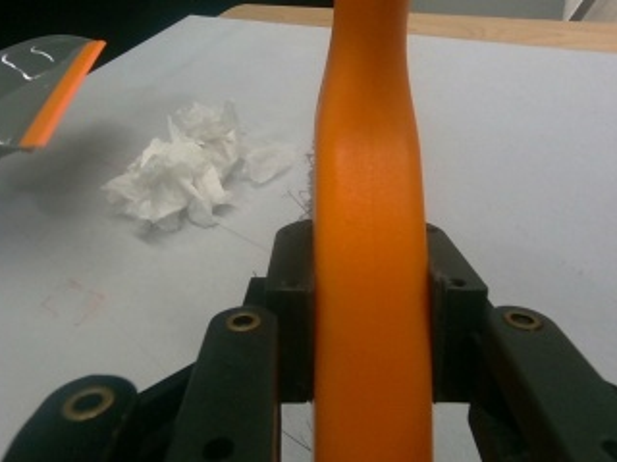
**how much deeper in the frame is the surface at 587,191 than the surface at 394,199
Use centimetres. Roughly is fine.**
about 16 centimetres

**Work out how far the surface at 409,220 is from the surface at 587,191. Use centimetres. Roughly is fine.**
about 21 centimetres

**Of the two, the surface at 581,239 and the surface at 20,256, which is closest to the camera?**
the surface at 581,239

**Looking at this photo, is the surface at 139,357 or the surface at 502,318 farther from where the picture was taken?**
the surface at 139,357

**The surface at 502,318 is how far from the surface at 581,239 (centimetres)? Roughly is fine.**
about 19 centimetres

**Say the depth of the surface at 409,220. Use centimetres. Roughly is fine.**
about 8 centimetres

